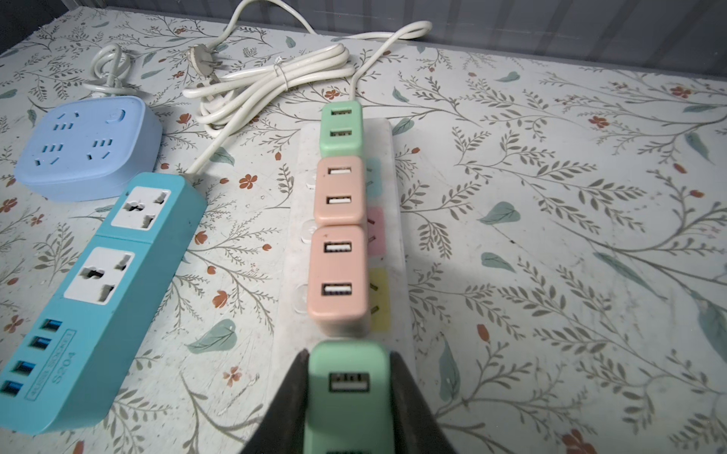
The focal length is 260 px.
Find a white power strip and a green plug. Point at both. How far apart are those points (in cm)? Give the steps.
White power strip: pixel (299, 335), depth ≈ 14.2 cm
Green plug: pixel (342, 115), depth ≈ 15.5 cm
Difference across the image ≈ 12.1 cm
Depth difference = 15.5 - 14.2 = 1.3 cm
Straight-line distance = sqrt(difference across the image^2 + depth difference^2) = sqrt(12.1^2 + 1.3^2) = 12.2 cm
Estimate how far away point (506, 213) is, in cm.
20.0
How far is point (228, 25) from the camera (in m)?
0.359
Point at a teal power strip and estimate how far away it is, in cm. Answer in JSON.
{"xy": [61, 377], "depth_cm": 14.1}
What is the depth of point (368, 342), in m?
0.084
